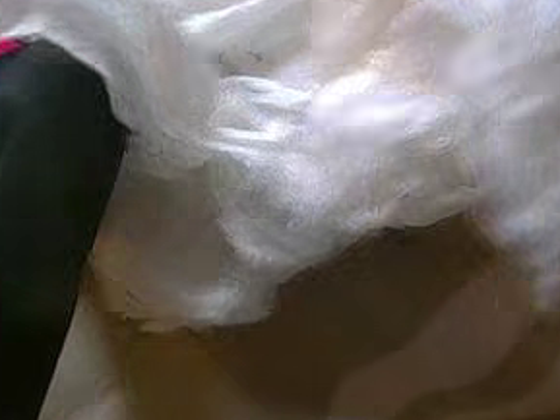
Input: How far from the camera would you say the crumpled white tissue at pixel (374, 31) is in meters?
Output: About 0.09 m.
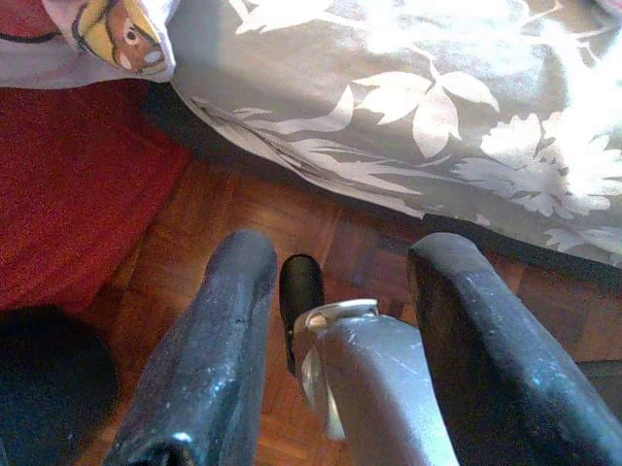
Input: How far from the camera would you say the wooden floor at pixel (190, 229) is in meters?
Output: About 0.66 m.
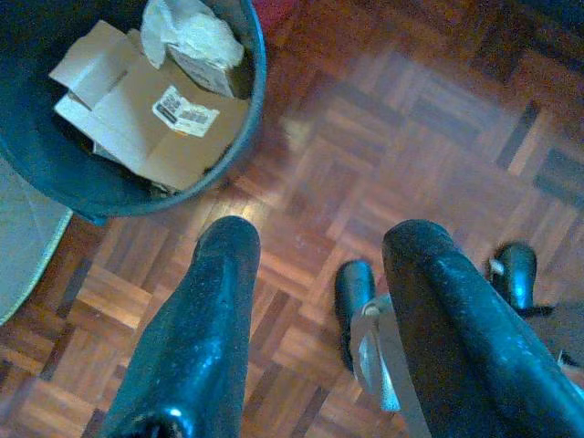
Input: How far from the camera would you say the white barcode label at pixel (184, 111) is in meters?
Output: About 0.49 m.
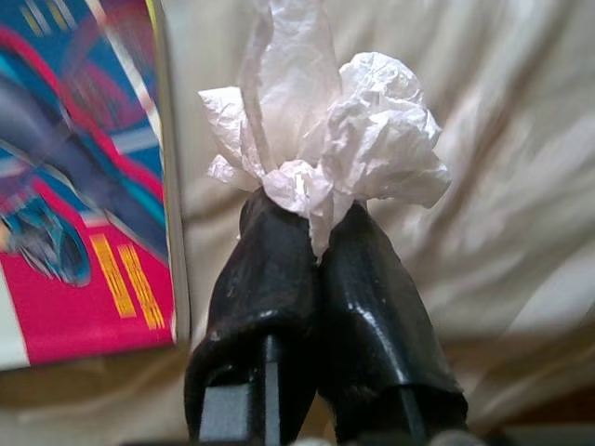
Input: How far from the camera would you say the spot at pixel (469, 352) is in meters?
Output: About 0.14 m.
